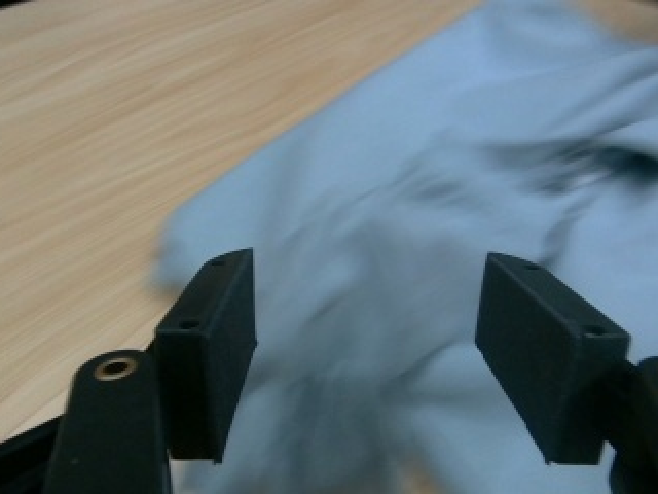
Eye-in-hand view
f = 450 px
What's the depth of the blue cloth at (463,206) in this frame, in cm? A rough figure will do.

~23 cm

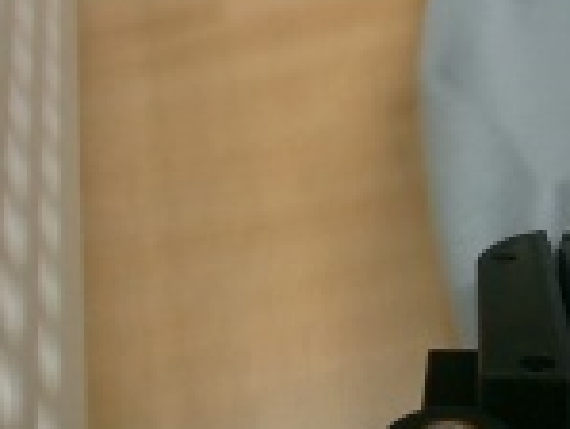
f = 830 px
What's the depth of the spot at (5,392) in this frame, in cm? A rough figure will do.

~10 cm

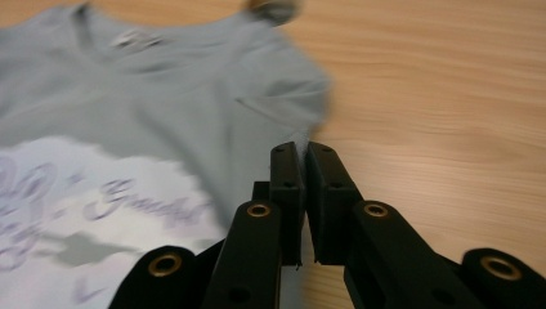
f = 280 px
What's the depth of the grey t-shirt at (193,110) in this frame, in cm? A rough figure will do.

~19 cm

